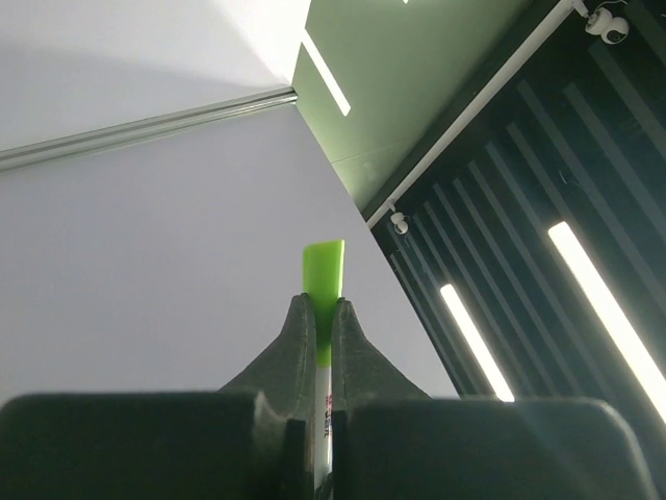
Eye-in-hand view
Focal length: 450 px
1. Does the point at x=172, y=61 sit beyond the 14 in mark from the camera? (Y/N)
Y.
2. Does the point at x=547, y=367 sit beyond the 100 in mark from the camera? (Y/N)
N.
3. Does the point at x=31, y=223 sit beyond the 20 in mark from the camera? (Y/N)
Y.
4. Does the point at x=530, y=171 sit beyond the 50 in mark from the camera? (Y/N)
Y.
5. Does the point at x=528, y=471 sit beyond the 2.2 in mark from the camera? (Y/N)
N.
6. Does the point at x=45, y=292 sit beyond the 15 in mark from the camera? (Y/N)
Y.
